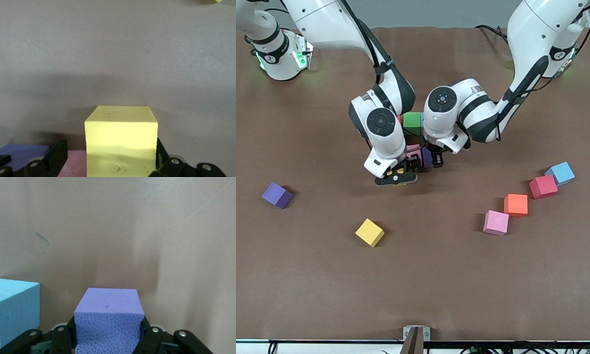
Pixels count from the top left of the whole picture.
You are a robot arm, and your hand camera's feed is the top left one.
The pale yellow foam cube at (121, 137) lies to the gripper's right.
